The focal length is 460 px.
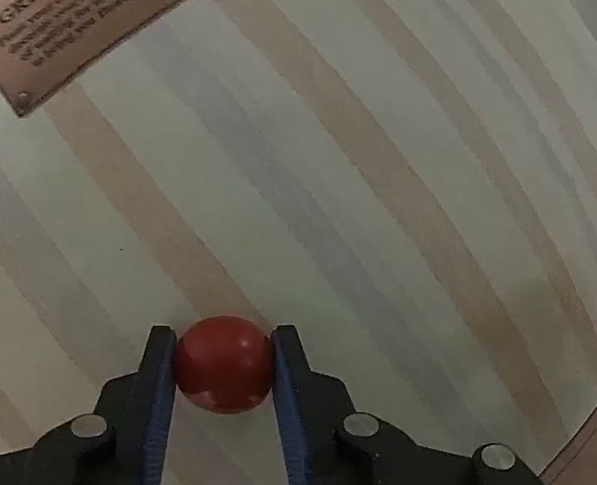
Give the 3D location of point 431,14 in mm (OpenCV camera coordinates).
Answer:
(53, -83, 151)

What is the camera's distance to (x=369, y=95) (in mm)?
145

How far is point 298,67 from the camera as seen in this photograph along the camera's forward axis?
139 millimetres

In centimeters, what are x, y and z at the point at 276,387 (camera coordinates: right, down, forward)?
(-0.5, 3.5, 10.7)

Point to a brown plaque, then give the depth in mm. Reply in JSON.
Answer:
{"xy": [83, 7], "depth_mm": 123}

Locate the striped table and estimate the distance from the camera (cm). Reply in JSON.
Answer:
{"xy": [291, 129], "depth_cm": 13.9}

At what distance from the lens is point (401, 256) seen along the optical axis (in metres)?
0.147

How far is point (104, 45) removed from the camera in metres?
0.125

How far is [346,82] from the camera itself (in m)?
0.143

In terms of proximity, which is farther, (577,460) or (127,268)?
(577,460)

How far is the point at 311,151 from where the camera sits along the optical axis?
0.140 m

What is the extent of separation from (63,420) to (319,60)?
0.467 feet

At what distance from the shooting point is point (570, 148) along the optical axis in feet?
0.548

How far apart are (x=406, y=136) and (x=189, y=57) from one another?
7.5cm

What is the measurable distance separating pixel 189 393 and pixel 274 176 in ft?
0.222

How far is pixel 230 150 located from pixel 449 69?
8.6 centimetres

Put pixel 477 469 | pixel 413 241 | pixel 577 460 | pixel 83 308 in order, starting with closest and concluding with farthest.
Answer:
1. pixel 477 469
2. pixel 83 308
3. pixel 413 241
4. pixel 577 460

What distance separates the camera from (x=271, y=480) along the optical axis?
0.452 feet

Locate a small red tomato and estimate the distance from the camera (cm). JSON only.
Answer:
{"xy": [224, 371], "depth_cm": 10.3}

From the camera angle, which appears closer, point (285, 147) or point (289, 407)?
point (289, 407)
